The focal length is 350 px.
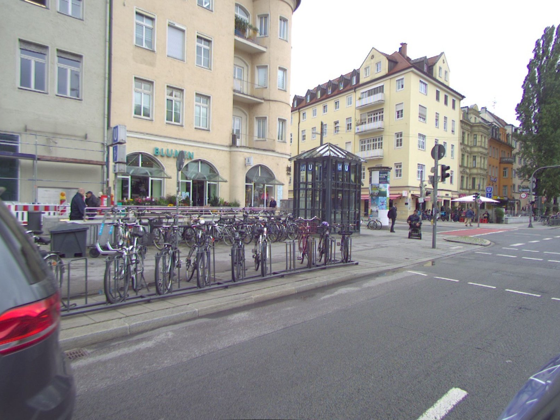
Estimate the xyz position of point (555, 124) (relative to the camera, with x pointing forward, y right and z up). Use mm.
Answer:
(58860, 44798, 13463)

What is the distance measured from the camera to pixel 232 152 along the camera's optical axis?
23.9 metres

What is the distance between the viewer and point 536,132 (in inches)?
2243

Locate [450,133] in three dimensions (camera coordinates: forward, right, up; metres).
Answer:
(50.51, 24.16, 10.44)

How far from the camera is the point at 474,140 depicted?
186 ft

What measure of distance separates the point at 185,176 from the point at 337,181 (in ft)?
36.3

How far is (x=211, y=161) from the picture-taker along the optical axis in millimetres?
22949

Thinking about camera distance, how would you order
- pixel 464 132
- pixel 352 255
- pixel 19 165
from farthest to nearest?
1. pixel 464 132
2. pixel 19 165
3. pixel 352 255

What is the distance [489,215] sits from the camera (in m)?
40.1

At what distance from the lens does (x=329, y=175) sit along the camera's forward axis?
595 inches

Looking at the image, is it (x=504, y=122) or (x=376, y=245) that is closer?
(x=376, y=245)

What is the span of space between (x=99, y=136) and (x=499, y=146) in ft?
232

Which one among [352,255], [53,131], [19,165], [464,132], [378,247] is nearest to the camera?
[352,255]

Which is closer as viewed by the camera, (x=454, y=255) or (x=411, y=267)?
(x=411, y=267)

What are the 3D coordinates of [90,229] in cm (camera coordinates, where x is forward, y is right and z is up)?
(1037, -581, -59)

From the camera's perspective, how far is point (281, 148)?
2655cm

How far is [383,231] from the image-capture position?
19.9 metres

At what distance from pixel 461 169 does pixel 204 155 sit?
44.3 metres

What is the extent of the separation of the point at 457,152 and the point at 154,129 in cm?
4669

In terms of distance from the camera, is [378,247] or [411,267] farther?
[378,247]

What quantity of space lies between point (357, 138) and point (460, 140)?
53.2ft

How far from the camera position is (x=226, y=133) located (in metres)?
23.7

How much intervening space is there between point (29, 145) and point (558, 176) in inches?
2624
